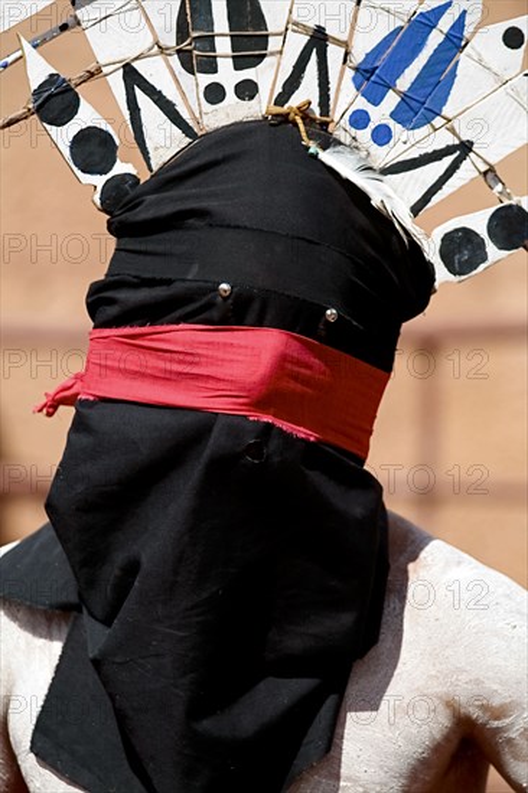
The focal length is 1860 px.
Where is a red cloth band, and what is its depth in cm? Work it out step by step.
Position in the image: (234, 379)
Opposite edges: (87, 359), (381, 397)
Span in pixels = sqrt((381 - 87)^2 + (397 - 359)^2) = 296 px
True span ≈ 19.0 cm
Depth = focal length * true span / span in pixels = 1860 * 19.0 / 296 = 119.4 cm
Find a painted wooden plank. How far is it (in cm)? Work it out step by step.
Position in the image: (78, 133)
Opposite edges: (20, 39), (121, 199)
Span in pixels = sqrt((121 - 20)^2 + (199 - 39)^2) = 189 px
True span ≈ 13.2 cm
Depth = focal length * true span / span in pixels = 1860 * 13.2 / 189 = 129.9 cm
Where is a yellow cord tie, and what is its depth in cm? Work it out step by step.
Position in the image: (297, 117)
Opposite edges: (267, 107), (329, 123)
Span in pixels = sqrt((329 - 267)^2 + (123 - 107)^2) = 64 px
True span ≈ 4.3 cm
Depth = focal length * true span / span in pixels = 1860 * 4.3 / 64 = 125.0 cm
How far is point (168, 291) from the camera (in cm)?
120.5
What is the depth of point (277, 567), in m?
1.193
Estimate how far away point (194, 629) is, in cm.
117.0
